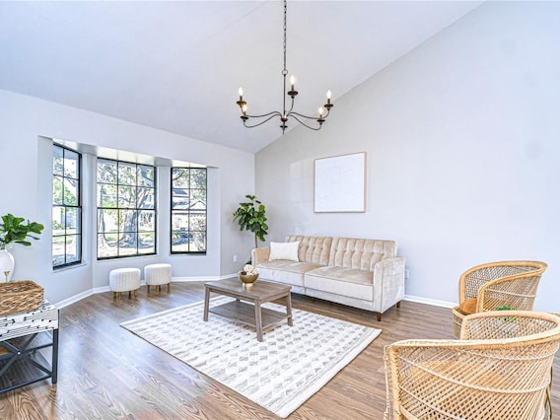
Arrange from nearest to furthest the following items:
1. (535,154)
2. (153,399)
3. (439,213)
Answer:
(153,399)
(535,154)
(439,213)

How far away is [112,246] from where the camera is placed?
5.22 m

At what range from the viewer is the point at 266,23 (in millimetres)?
3542

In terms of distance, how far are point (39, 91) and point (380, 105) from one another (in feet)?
14.9

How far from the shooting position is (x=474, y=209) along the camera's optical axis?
12.6ft

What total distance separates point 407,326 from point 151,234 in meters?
4.60

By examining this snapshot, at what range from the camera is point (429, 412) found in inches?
44.1

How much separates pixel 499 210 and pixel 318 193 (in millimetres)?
2697

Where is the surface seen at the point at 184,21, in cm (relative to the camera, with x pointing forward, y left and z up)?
(322, 101, 201)

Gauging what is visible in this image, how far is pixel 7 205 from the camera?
11.3 feet

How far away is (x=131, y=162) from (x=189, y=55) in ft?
8.13

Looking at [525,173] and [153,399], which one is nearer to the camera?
[153,399]

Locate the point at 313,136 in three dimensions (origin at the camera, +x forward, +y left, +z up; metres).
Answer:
(5.49, -0.62, 1.36)

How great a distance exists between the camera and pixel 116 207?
526 cm

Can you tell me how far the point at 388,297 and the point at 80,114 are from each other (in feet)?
15.3

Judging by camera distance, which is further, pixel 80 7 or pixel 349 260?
pixel 349 260

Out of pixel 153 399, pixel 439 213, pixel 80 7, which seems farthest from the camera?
pixel 439 213

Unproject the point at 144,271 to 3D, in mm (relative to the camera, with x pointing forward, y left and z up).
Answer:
(5234, 2331, -1064)

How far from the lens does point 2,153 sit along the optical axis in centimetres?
343

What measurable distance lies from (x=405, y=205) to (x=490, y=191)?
1081 mm

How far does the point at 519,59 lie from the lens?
3540 mm

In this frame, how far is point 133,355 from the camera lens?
2.74 meters

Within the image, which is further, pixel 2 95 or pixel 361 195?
pixel 361 195
